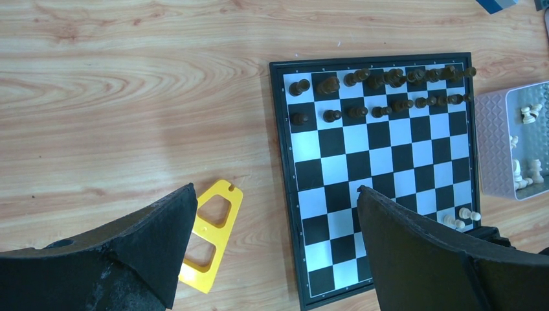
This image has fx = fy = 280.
Q1. How far should I advance the hand so its fingertips are level with the board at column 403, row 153? Measure in metres.
A1. 0.171m

Q2. Side offset from my fingertips to the board? Measure in metres.
A2. right by 0.174m

